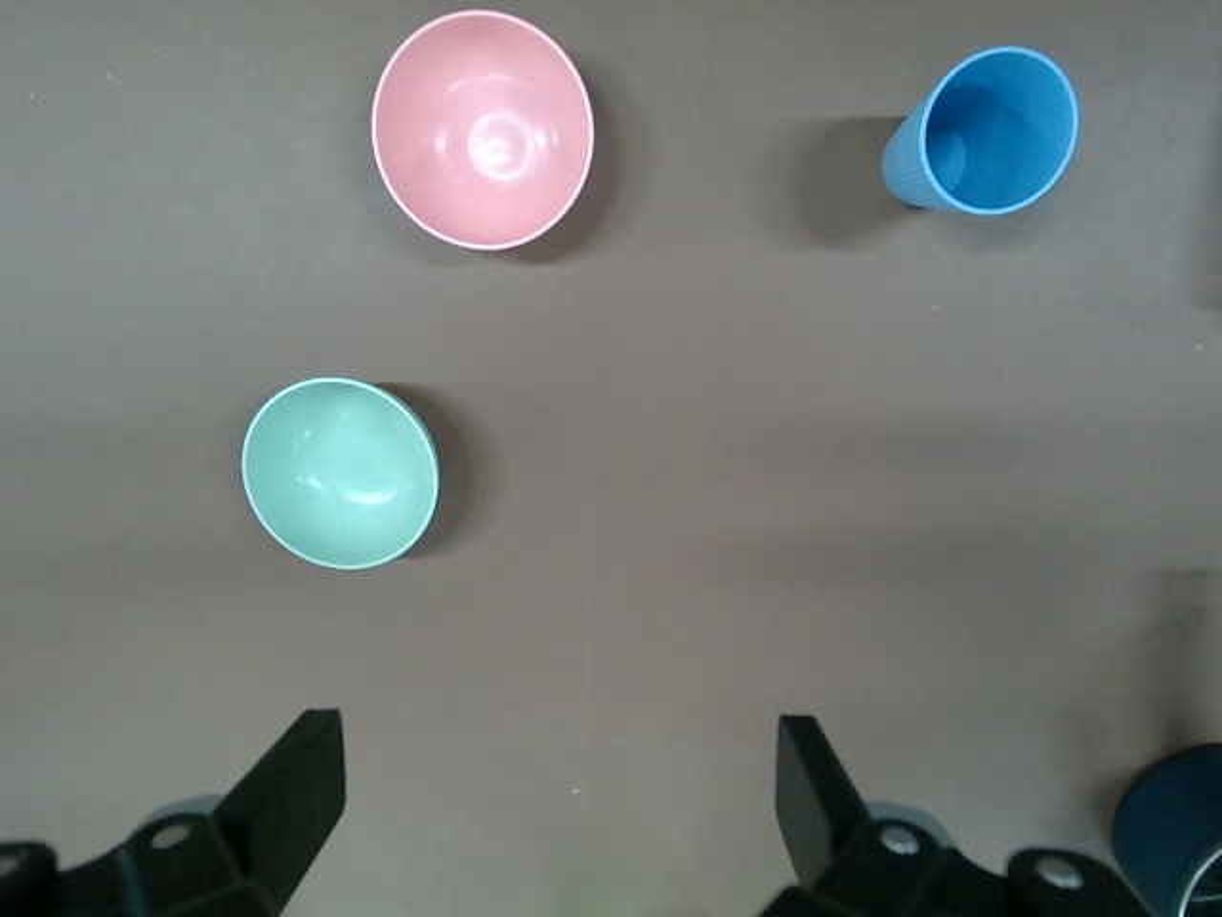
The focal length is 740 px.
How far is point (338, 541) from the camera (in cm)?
53.1
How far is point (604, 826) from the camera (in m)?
0.620
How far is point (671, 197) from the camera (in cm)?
49.9
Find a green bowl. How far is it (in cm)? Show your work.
Pixel: (340, 478)
Edge pixels: (243, 473), (438, 473)
Apparent size = 438 − 243 = 195 px
Physical size ≈ 13.0 cm
Distance = focal length × physical size ÷ apparent size = 740 × 13.0 ÷ 195 = 49.3 cm
